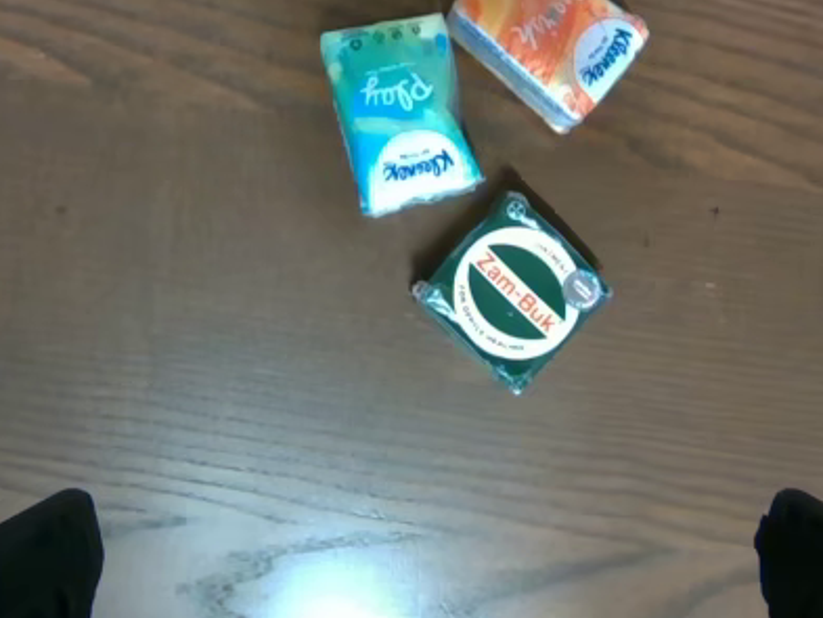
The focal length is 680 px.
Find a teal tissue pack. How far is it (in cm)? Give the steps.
Pixel: (394, 116)
Opposite edges: (380, 23), (423, 202)
Size in pixels = √((423 - 380)² + (202 - 23)²) = 184 px
Actual size ≈ 7.4 cm
Distance = focal length × actual size / size in pixels = 680 × 7.4 / 184 = 27.3 cm
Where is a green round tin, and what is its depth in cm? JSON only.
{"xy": [514, 290], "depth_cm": 29.1}
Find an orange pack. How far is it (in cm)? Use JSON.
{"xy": [547, 32], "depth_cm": 28.5}
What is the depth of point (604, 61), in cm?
28.7
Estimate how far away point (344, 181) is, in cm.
30.5
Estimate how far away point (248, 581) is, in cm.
30.1
